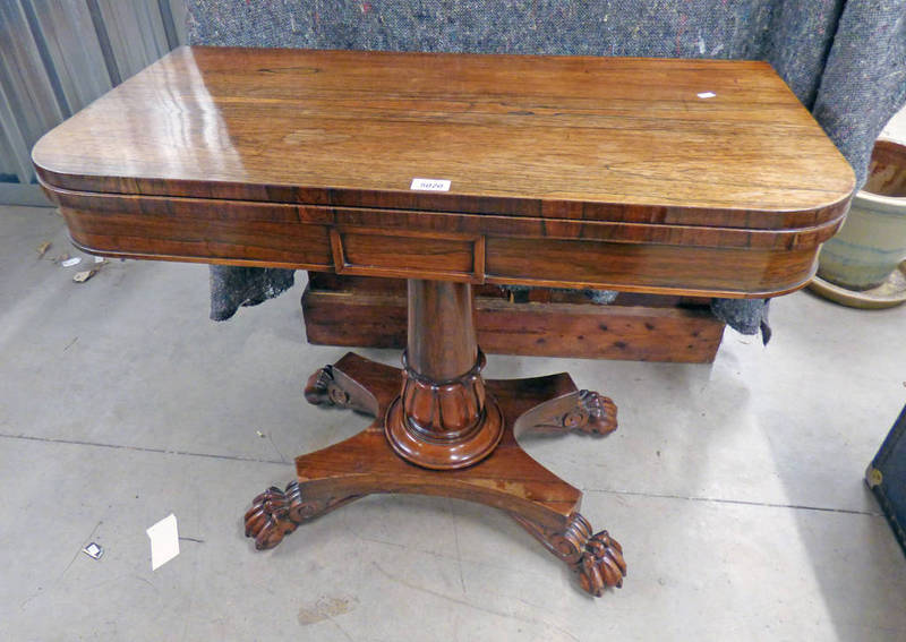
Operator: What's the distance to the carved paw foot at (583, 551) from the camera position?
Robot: 1.32 meters
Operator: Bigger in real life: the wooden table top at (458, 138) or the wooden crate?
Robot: the wooden table top
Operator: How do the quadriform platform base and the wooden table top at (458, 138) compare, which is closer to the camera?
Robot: the wooden table top
